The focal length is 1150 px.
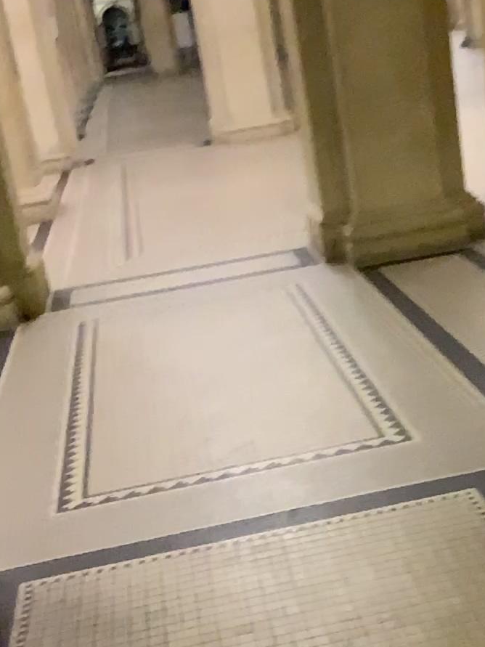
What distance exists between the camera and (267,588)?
3023 millimetres

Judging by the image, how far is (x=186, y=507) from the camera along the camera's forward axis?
12.0ft

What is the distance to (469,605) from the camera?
2.76m

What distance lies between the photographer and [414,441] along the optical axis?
386 cm

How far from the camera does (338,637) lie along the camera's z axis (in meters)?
2.71

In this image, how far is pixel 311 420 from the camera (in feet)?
13.8
